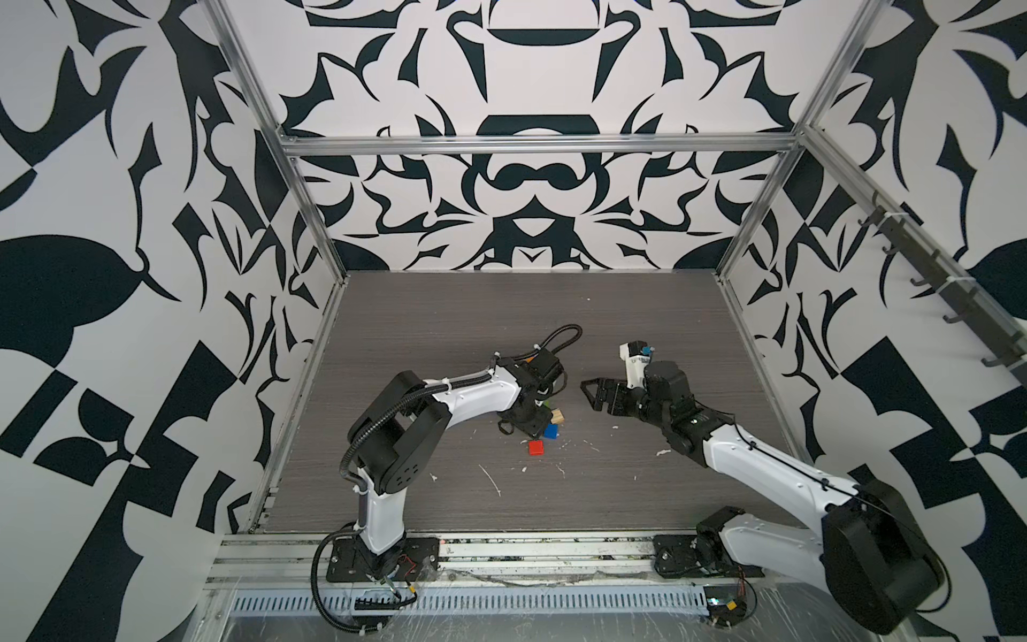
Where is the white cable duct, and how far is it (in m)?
(625, 600), 0.715 m
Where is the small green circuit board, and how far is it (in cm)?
(726, 605), 71.5 cm
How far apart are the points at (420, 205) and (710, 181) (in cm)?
76.7
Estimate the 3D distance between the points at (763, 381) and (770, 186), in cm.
49.4
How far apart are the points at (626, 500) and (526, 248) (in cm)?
72.4
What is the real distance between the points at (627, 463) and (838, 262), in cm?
60.9
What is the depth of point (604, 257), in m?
1.25
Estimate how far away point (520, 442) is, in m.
0.90
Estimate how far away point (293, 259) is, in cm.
104.7
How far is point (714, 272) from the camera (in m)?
1.27
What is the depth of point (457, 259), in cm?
125.1
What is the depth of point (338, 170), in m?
1.02
